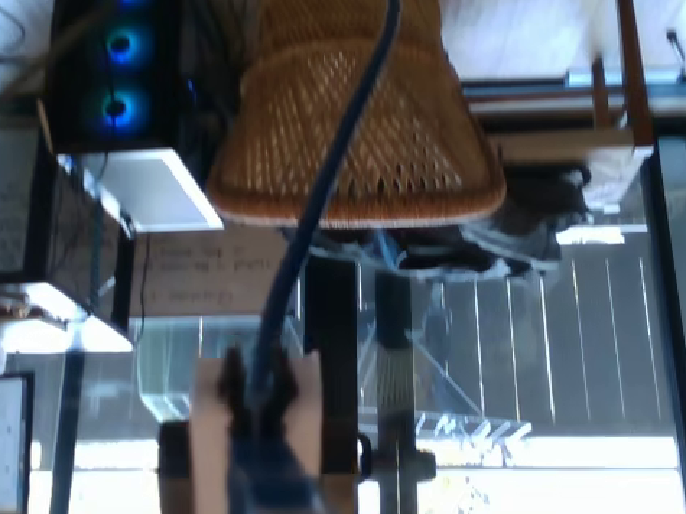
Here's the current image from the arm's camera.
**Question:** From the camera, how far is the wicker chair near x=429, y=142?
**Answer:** 145.0 cm

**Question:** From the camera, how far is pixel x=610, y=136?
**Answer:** 195.5 cm

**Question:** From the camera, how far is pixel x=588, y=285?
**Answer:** 297.9 cm

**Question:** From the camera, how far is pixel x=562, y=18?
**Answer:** 212.2 cm

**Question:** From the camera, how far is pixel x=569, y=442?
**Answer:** 293.4 cm

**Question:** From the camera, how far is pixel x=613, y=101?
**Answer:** 230.7 cm

